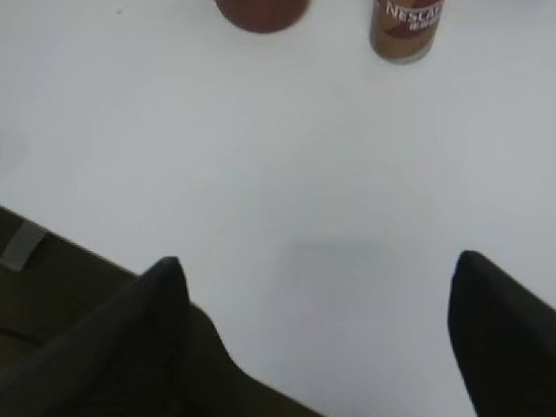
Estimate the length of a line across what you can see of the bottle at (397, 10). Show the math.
Real size: about 5.2 cm
Endpoints: (373, 8), (440, 16)
Size in pixels = sqrt((440 - 373)^2 + (16 - 8)^2) = 67 px
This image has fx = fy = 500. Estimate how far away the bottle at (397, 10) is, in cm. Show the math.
Depth = focal length * real size / size in pixels = 500 * 5.2 / 67 = 38.8 cm
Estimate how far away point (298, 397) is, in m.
0.309
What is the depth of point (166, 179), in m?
0.374
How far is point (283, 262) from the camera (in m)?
0.347
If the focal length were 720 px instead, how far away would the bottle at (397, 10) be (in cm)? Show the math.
Depth = focal length * real size / size in pixels = 720 * 5.2 / 67 = 55.9 cm
